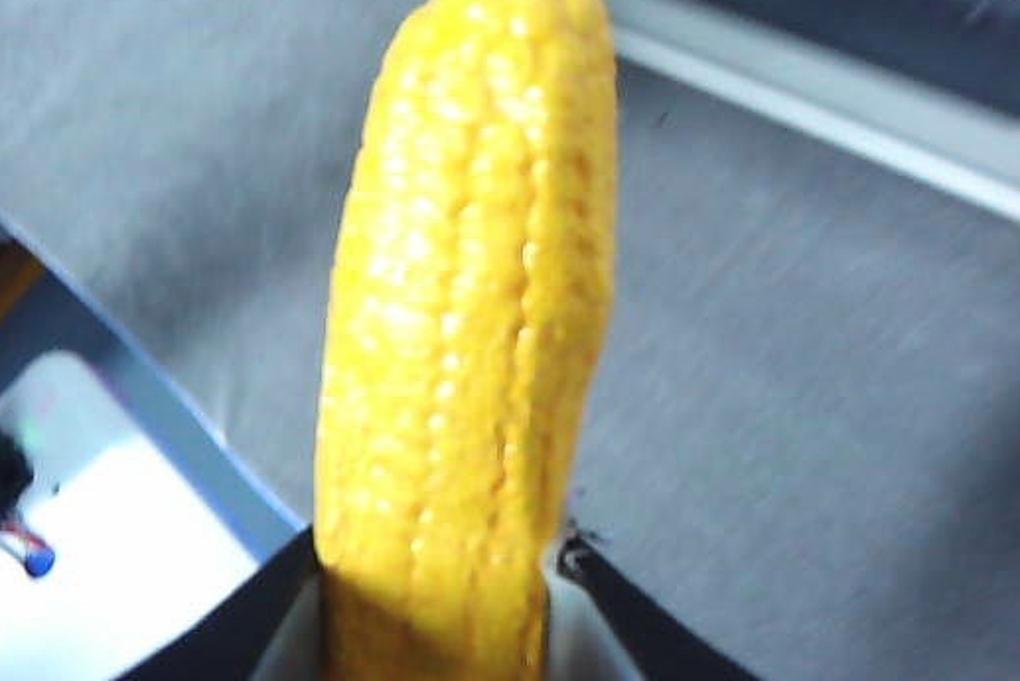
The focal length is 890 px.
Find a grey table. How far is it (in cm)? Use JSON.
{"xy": [821, 458], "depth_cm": 34.9}
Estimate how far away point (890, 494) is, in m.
0.336
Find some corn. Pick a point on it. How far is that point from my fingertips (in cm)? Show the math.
Where the fingertips would meet: at (438, 549), depth: about 13.4 cm
Corn: at (464, 302), depth: about 10.2 cm
Forward = object depth - fingertip depth = 10.2 - 13.4 = -3.2 cm
Right of the fingertips: about 0.3 cm
Down from the fingertips: about -3.5 cm
Distance = sqrt(forward^2 + right^2 + down^2) = sqrt((-3.2)^2 + 0.3^2 + (-3.5)^2) = 4.8 cm
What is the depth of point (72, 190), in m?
0.565
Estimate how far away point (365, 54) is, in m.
0.516
